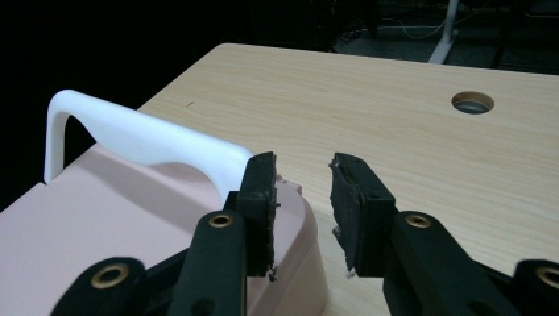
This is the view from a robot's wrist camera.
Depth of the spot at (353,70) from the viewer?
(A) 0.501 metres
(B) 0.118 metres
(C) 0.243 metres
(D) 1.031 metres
(A)
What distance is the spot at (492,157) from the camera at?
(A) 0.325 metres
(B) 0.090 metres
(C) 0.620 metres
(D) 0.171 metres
(A)
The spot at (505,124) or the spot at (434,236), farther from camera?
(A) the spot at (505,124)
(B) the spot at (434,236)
(A)
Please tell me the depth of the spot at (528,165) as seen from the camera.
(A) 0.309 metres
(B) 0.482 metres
(A)
